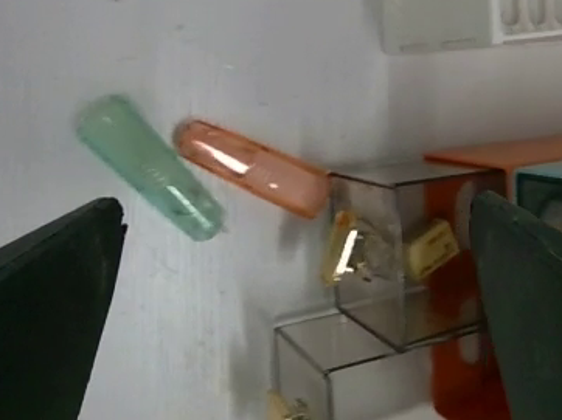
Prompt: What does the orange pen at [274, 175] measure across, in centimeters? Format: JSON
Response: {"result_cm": 2.2}

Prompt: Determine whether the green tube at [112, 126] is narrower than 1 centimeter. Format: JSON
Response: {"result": false}

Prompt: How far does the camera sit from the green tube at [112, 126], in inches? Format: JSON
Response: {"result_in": 10.9}

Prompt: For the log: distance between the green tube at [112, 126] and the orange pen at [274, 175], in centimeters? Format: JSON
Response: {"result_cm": 8.1}

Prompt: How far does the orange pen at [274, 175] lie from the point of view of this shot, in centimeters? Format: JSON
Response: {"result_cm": 30.7}

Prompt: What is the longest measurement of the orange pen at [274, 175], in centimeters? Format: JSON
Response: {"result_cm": 8.4}

